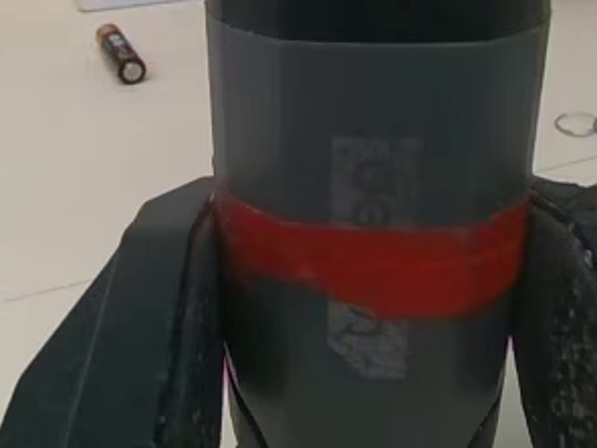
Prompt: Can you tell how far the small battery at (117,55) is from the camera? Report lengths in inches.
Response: 14.5 inches

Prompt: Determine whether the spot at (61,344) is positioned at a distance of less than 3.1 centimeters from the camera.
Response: No

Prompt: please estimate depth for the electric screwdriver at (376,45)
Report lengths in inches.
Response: 2.7 inches

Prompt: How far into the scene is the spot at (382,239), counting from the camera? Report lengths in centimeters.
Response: 7.5 centimeters

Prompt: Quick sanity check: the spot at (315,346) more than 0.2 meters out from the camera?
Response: No

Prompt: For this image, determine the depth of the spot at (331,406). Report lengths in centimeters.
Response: 8.6 centimeters

